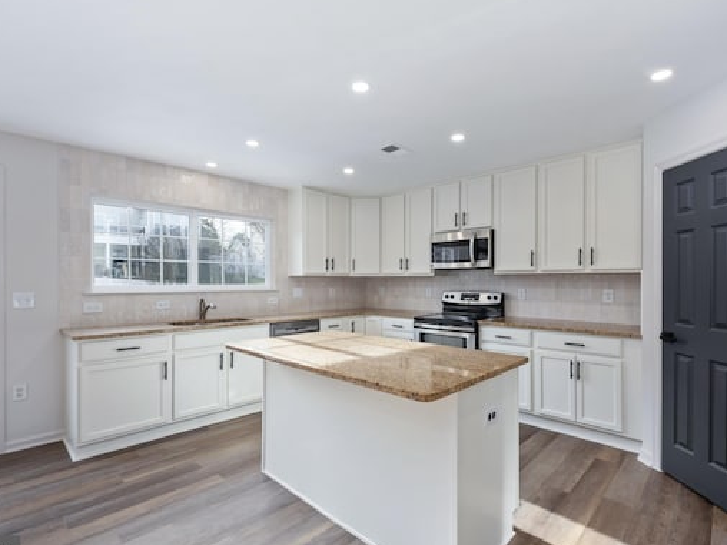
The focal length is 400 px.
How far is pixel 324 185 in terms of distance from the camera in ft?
15.7

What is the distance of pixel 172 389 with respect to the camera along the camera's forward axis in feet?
11.7

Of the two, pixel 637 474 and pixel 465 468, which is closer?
pixel 465 468

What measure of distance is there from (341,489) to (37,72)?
9.31 ft

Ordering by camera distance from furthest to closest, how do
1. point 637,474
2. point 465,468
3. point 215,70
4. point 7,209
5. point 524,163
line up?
1. point 524,163
2. point 7,209
3. point 637,474
4. point 215,70
5. point 465,468

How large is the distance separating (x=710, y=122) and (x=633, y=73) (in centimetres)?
62

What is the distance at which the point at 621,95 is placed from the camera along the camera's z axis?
93.0 inches

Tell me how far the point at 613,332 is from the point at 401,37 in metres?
2.68

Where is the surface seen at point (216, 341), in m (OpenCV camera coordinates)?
(-1.36, 0.64, 3.82)

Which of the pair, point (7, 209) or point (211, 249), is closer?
point (7, 209)

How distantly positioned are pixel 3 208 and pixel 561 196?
4.59 m

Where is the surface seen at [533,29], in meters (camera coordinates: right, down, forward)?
(0.76, -1.09, 1.74)

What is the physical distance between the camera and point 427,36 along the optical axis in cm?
183

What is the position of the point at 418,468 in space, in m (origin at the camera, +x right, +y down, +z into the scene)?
(0.25, 0.89, 1.84)

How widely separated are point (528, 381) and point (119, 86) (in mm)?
3780

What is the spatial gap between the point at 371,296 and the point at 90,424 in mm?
3680

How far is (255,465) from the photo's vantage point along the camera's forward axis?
2.95 m

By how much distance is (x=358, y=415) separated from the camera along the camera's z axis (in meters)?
2.13

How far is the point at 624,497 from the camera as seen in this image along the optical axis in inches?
95.2

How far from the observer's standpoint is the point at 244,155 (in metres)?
3.65

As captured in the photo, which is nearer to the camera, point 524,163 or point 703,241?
point 703,241

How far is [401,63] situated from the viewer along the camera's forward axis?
2.07 metres

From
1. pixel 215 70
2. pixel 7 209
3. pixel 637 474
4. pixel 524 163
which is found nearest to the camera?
pixel 215 70
